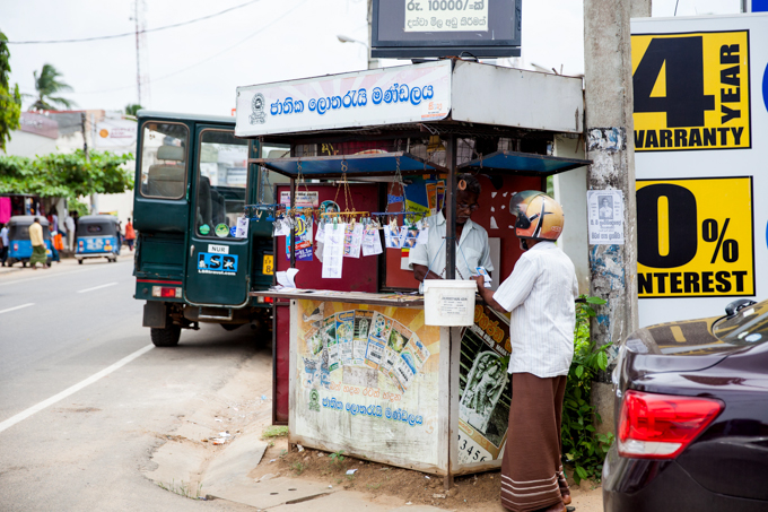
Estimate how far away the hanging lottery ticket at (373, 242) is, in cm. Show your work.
Opposite edges: (372, 228), (372, 255)
Real span ≈ 19.9 cm
Apparent span = 255 - 228 = 27 px
Focal length ≈ 640 px
Depth = focal length * real span / apparent span = 640 * 19.9 / 27 = 471.7 cm
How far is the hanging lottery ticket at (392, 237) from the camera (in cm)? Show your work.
Opposite edges: (389, 225), (392, 247)
Real span ≈ 16.4 cm
Apparent span = sqrt((392 - 389)^2 + (247 - 225)^2) = 22 px
Depth = focal length * real span / apparent span = 640 * 16.4 / 22 = 477.1 cm
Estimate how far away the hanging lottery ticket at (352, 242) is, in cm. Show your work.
Opposite edges: (355, 222), (352, 257)
Real span ≈ 25.8 cm
Apparent span = sqrt((355 - 352)^2 + (257 - 222)^2) = 35 px
Depth = focal length * real span / apparent span = 640 * 25.8 / 35 = 471.8 cm
